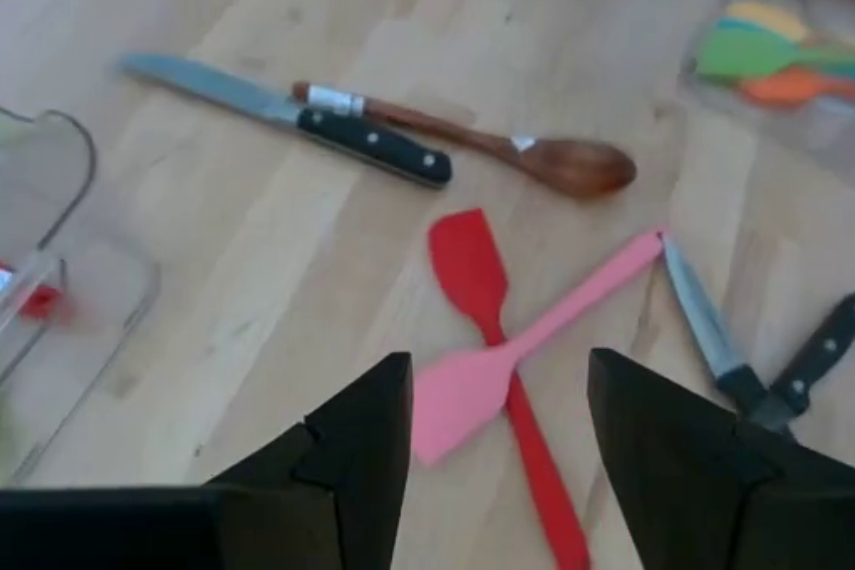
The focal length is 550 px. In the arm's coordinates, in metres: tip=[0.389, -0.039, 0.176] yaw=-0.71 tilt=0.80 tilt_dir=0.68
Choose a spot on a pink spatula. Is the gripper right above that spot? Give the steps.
Pink spatula: at (461, 386)
Spot straight below the gripper: (404, 461)
Gap right in the image ~ 0.028 m
Gap up in the image ~ 0.036 m
Image right, in the arm's axes = (cos(yaw), sin(yaw)) = (cos(-0.71), sin(-0.71)) = (0.758, -0.652)
Image up, in the arm's axes = (-sin(yaw), cos(yaw)) = (0.652, 0.758)
Move = gap right * image right + gap up * image up = 0.028 * (0.758, -0.652) + 0.036 * (0.652, 0.758) = (0.045, 0.009) m
New position = tip + move = (0.389, -0.039) + (0.045, 0.009) = (0.434, -0.030) m
Length of the move = sqrt(0.045**2 + 0.009**2) = 0.046 m
Lined up (within 0.02 m)? 0.046 >= 0.02, so no
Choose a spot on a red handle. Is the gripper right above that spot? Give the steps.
Red handle: at (559, 517)
Spot straight below the gripper: (404, 461)
Gap right in the image ~ 0.077 m
Gap up in the image ~ -0.026 m
Image right, in the arm's axes = (cos(yaw), sin(yaw)) = (cos(-0.71), sin(-0.71)) = (0.758, -0.652)
Image up, in the arm's axes = (-sin(yaw), cos(yaw)) = (0.652, 0.758)
Move = gap right * image right + gap up * image up = 0.077 * (0.758, -0.652) + (-0.026) * (0.652, 0.758) = (0.041, -0.070) m
New position = tip + move = (0.389, -0.039) + (0.041, -0.070) = (0.430, -0.109) m
Length of the move = sqrt(0.041**2 + (-0.070)**2) = 0.081 m
Lined up (within 0.02 m)? 0.081 >= 0.02, so no
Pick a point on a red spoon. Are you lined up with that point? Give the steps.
Red spoon: at (468, 269)
Spot straight below the gripper: (404, 461)
Gap right in the image ~ 0.033 m
Gap up in the image ~ 0.104 m
Image right, in the arm's axes = (cos(yaw), sin(yaw)) = (cos(-0.71), sin(-0.71)) = (0.758, -0.652)
Image up, in the arm's axes = (-sin(yaw), cos(yaw)) = (0.652, 0.758)
Move = gap right * image right + gap up * image up = 0.033 * (0.758, -0.652) + 0.104 * (0.652, 0.758) = (0.093, 0.057) m
New position = tip + move = (0.389, -0.039) + (0.093, 0.057) = (0.482, 0.018) m
Length of the move = sqrt(0.093**2 + 0.057**2) = 0.109 m
Lined up (within 0.02 m)? 0.109 >= 0.02, so no
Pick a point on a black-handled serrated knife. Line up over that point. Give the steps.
Black-handled serrated knife: at (352, 134)
Spot straight below the gripper: (404, 461)
Gap right in the image ~ -0.037 m
Gap up in the image ~ 0.183 m
Image right, in the arm's axes = (cos(yaw), sin(yaw)) = (cos(-0.71), sin(-0.71)) = (0.758, -0.652)
Image up, in the arm's axes = (-sin(yaw), cos(yaw)) = (0.652, 0.758)
Move = gap right * image right + gap up * image up = -0.037 * (0.758, -0.652) + 0.183 * (0.652, 0.758) = (0.091, 0.163) m
New position = tip + move = (0.389, -0.039) + (0.091, 0.163) = (0.480, 0.124) m
Length of the move = sqrt(0.091**2 + 0.163**2) = 0.187 m
Lined up to begin with (within 0.02 m)? 0.187 >= 0.02, so no
